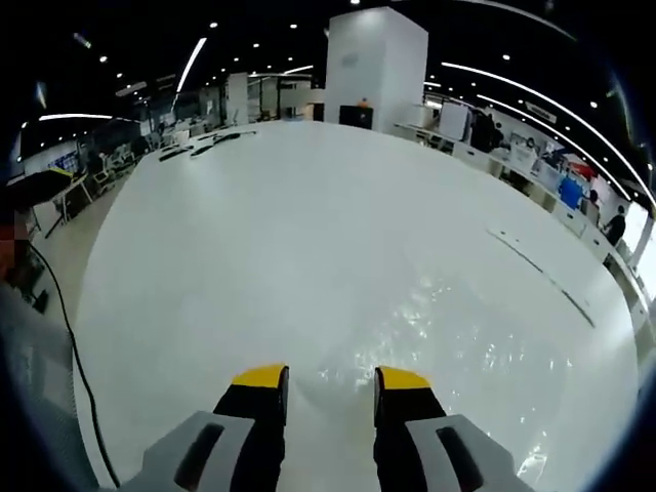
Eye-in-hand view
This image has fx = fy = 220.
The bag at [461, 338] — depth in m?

0.147 m

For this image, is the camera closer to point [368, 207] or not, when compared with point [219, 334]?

no

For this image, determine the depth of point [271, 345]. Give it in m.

0.140 m

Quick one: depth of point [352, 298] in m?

0.176 m

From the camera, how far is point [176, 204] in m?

0.295 m

